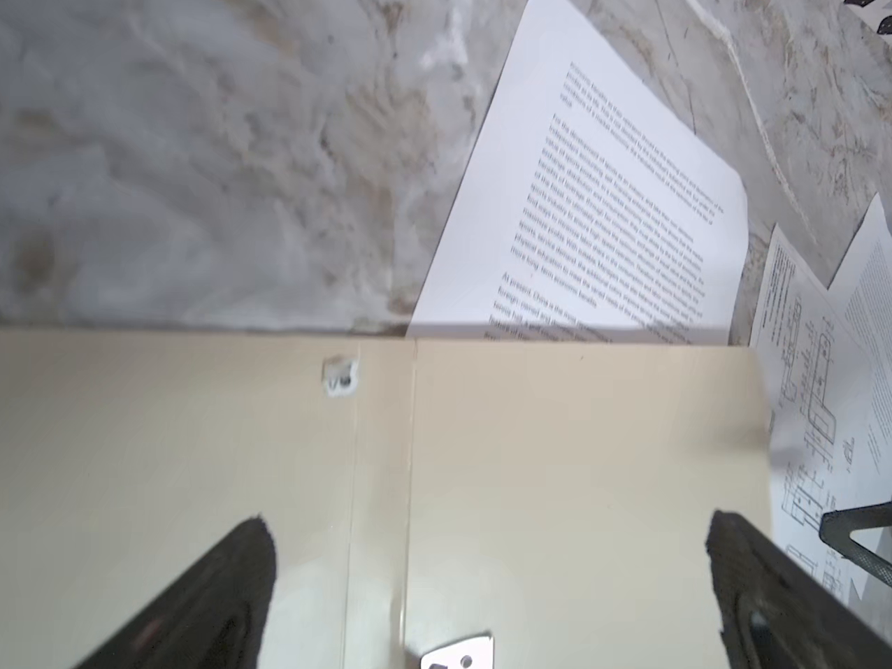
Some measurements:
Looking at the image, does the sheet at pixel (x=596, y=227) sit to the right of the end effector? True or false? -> True
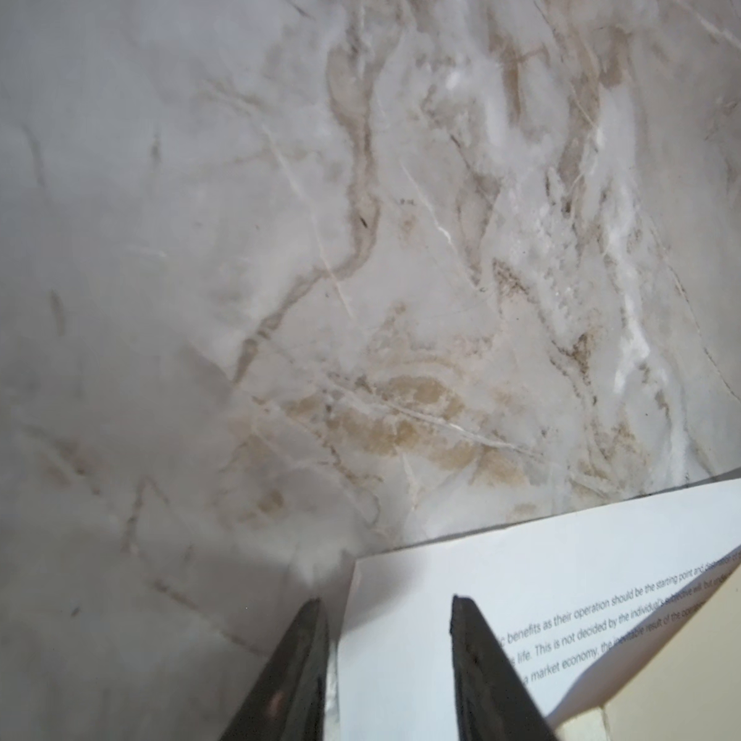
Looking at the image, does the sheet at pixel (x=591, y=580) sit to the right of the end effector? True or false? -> True
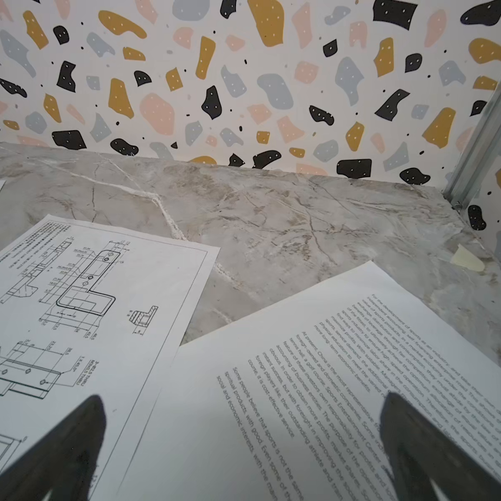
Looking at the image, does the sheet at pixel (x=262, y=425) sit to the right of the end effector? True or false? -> True
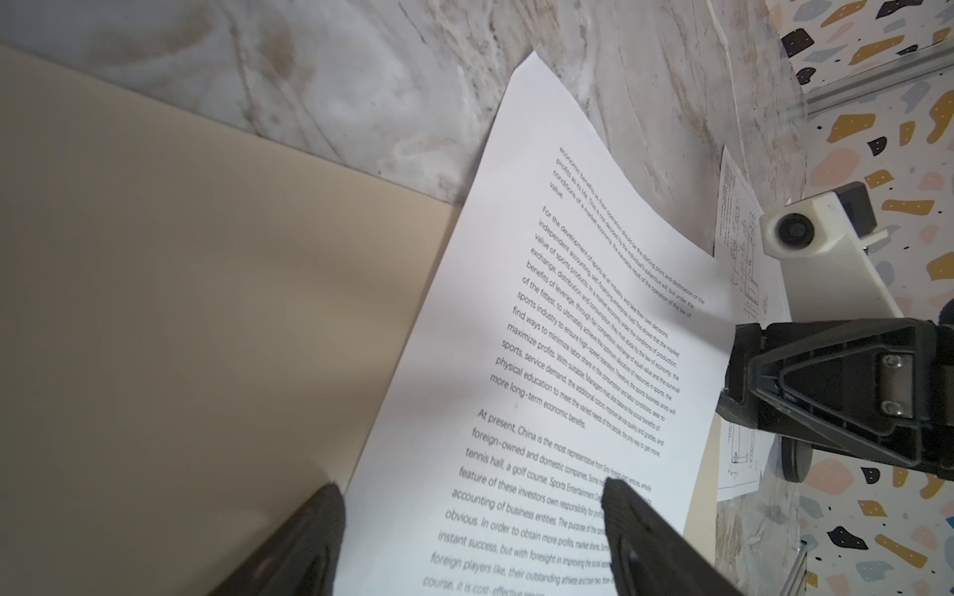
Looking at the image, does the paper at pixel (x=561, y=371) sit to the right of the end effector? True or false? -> True
